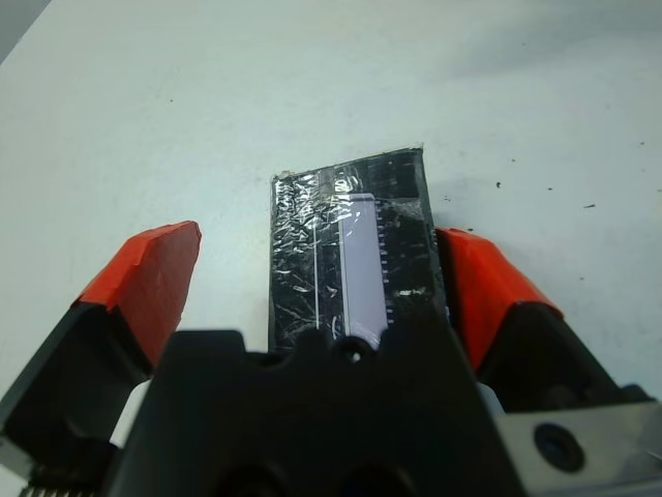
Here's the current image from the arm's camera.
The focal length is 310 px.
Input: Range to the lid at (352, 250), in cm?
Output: ~10.6 centimeters
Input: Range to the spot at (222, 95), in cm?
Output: ~19.7 centimeters
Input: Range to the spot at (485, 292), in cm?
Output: ~8.7 centimeters
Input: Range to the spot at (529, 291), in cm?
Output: ~8.0 centimeters
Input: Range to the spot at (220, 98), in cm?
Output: ~19.6 centimeters
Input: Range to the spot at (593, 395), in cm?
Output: ~6.1 centimeters
